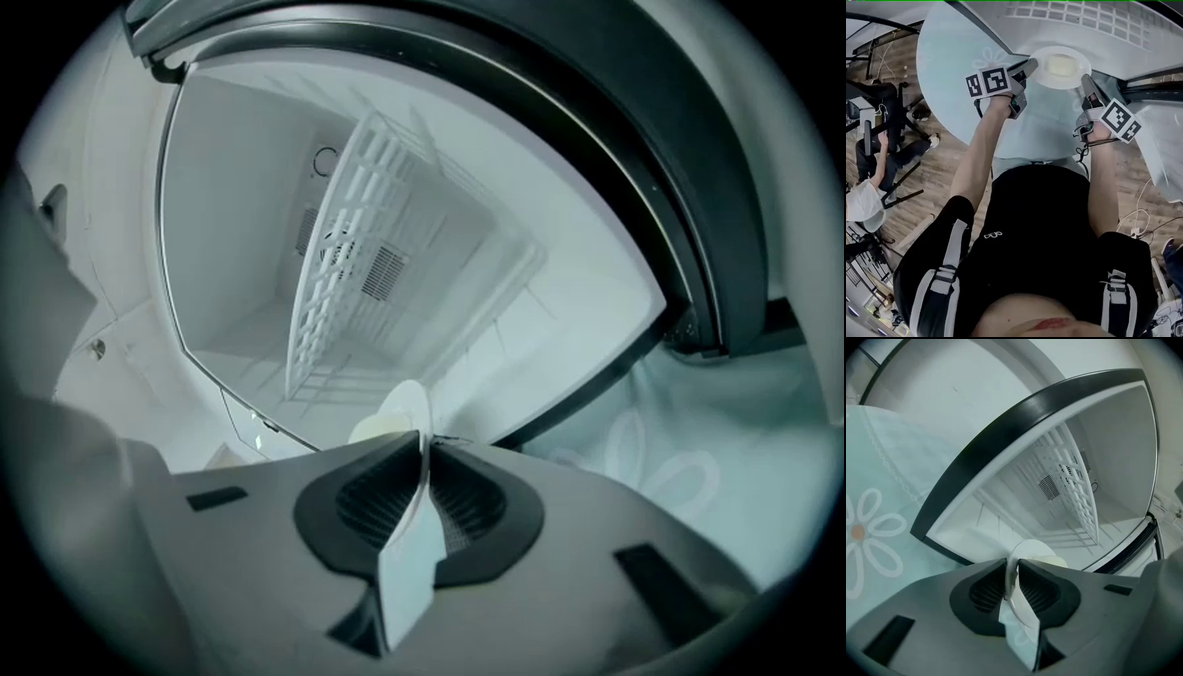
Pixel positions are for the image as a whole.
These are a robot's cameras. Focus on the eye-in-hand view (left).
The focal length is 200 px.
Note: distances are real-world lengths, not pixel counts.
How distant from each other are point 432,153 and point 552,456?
280mm

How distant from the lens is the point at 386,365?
0.407 meters

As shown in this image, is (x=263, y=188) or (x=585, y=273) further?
(x=263, y=188)

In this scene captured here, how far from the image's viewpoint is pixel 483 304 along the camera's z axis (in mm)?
305

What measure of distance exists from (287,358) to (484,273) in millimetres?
352

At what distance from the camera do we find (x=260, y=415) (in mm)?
233

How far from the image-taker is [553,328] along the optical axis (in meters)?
0.155

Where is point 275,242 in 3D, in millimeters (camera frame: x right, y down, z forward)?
(-256, -166, 284)

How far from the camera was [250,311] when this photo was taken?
30.8cm

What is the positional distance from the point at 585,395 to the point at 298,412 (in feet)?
1.122

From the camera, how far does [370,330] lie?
0.375 meters

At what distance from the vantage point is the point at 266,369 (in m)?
0.268

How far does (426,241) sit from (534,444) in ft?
0.937

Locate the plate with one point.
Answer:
(402, 408)

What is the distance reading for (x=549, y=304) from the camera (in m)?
0.174

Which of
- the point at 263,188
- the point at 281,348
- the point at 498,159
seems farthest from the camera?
the point at 281,348

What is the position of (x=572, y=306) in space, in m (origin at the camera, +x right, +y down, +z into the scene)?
(0.127, -0.026, 0.145)

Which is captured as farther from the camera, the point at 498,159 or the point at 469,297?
the point at 469,297
